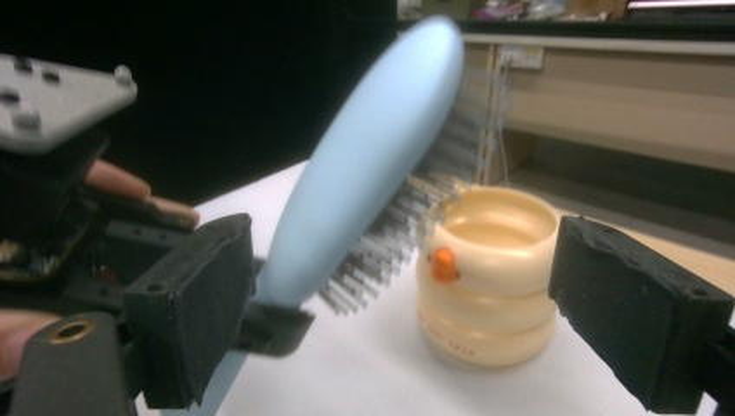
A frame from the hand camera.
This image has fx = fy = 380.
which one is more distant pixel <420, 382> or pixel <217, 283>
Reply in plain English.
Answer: Pixel <420, 382> is deeper.
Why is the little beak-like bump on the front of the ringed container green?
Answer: It's orange, not green.
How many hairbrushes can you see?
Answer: Just one
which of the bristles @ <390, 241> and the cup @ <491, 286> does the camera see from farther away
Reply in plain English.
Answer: the cup
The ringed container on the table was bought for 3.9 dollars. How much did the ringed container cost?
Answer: The ringed container cost 3.9 dollars.
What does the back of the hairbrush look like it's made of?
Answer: It looks like it's made of smooth plastic.
